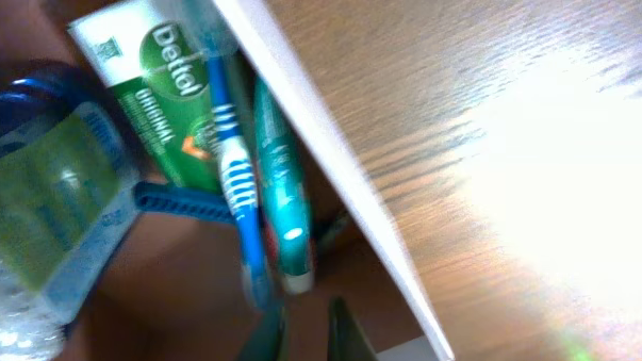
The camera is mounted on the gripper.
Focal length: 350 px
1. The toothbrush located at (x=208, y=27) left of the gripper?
Yes.
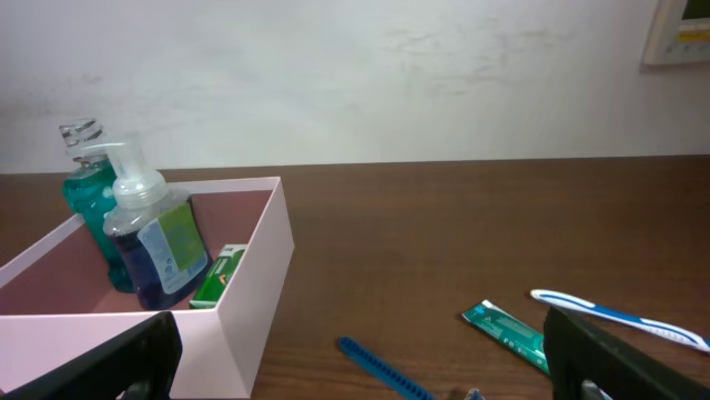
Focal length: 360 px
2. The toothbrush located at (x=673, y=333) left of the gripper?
No.
